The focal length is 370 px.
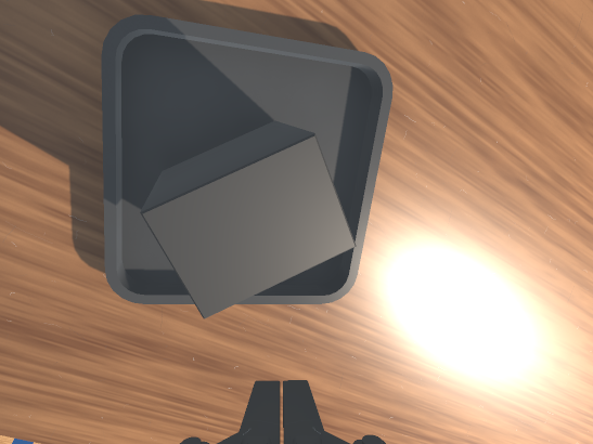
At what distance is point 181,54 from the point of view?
0.681ft

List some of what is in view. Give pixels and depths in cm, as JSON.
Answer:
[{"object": "box", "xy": [247, 216], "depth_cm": 15.4}, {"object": "tray", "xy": [213, 104], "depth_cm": 22.0}]

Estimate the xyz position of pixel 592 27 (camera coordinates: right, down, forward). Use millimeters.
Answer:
(212, -140, 269)

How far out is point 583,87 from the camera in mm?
283

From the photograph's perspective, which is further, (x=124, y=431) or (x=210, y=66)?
(x=124, y=431)

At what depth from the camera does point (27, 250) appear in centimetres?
22.3

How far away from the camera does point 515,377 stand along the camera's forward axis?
37.0 centimetres

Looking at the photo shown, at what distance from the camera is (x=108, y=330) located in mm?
253

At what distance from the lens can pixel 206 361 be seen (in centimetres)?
28.0

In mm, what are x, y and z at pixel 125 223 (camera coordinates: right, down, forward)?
(-109, 1, 230)

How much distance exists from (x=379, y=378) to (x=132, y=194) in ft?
0.839

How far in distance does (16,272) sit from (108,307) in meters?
0.059

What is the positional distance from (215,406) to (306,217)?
21.4 cm

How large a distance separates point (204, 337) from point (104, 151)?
0.150 meters

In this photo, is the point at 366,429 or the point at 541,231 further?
the point at 366,429

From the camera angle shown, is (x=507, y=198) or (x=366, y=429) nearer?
(x=507, y=198)

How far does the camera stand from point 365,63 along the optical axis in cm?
21.9

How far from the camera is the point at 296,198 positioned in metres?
0.157
